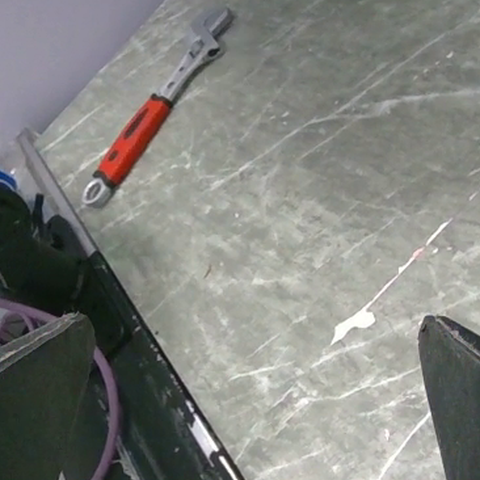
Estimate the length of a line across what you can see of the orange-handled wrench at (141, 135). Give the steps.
Actual span ≈ 24.9 cm
Endpoints: (95, 206), (227, 8)
Span in pixels = √((227 - 95)² + (206 - 8)²) = 238 px
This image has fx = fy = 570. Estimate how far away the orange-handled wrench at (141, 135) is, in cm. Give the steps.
Distance = focal length · actual span / span in pixels = 570 · 24.9 / 238 = 59.6 cm
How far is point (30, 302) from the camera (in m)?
0.488
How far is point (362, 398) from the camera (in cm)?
35.4
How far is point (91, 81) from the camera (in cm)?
70.2
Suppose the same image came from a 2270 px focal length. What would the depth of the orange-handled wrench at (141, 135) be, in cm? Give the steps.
Distance = focal length · actual span / span in pixels = 2270 · 24.9 / 238 = 237.5 cm
